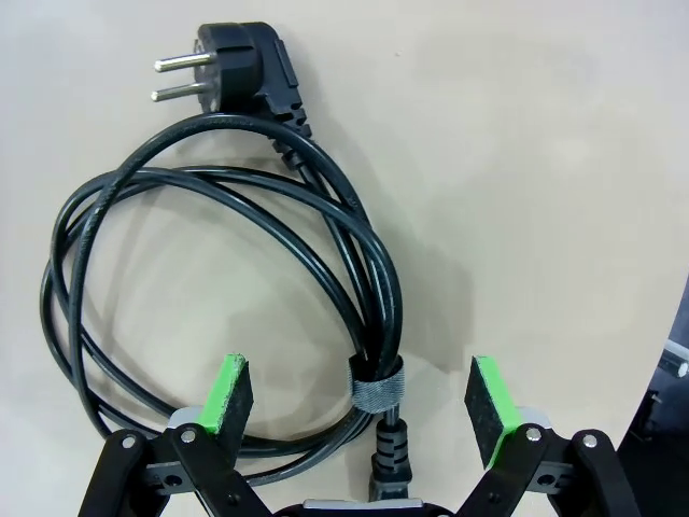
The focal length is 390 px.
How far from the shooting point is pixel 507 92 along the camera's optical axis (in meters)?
0.141

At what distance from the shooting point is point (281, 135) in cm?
12.1

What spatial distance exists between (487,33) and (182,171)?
0.135m

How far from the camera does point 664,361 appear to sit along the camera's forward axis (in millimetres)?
828

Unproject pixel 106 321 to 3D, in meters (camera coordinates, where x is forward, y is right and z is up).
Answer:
(0.151, -0.108, -0.025)

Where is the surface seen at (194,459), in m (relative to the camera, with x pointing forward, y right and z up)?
(0.081, -0.037, -0.047)

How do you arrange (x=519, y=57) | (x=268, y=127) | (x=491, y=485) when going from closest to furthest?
1. (x=491, y=485)
2. (x=268, y=127)
3. (x=519, y=57)

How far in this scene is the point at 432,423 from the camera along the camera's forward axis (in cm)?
16.2

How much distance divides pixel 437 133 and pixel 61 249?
0.546ft

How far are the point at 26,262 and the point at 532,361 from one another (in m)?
0.245

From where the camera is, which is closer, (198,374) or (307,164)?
(307,164)

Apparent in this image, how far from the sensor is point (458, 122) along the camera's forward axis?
0.469 feet

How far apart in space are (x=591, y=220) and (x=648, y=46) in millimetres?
110

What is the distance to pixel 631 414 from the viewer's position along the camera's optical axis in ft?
0.551

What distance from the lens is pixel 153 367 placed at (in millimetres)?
154

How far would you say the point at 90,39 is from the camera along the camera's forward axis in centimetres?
13.1

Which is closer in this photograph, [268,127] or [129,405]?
[268,127]

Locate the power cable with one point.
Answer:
(242, 68)
